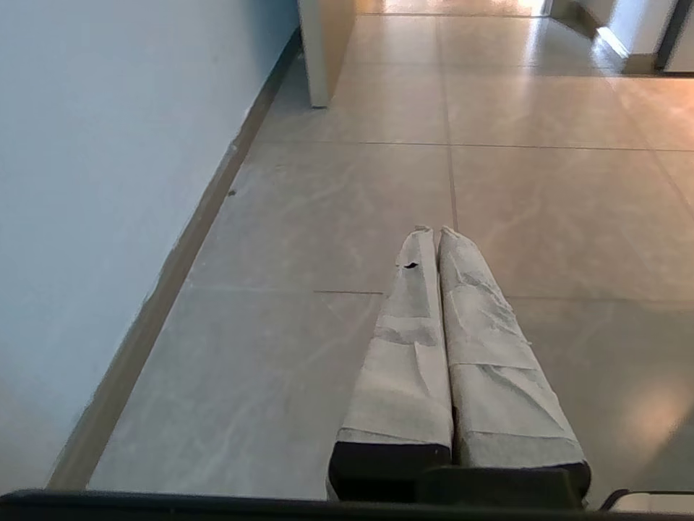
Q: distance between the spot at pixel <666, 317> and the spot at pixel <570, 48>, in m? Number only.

1.50

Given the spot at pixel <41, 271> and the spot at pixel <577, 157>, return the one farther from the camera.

spot at pixel <577, 157>

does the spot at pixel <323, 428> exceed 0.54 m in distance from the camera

Yes.

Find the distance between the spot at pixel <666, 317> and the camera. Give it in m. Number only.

0.89

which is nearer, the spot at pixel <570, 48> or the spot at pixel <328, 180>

spot at pixel <328, 180>

